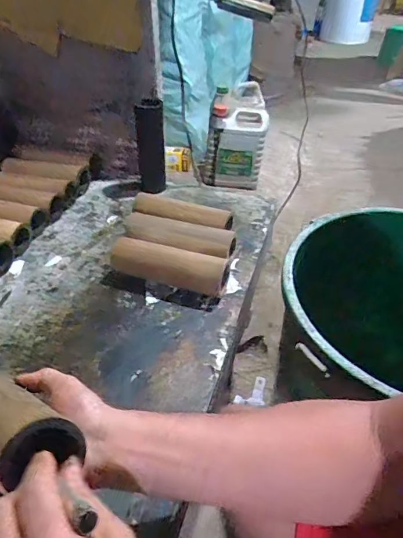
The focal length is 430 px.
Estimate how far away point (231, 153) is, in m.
1.265
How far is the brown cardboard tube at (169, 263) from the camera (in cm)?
65.6
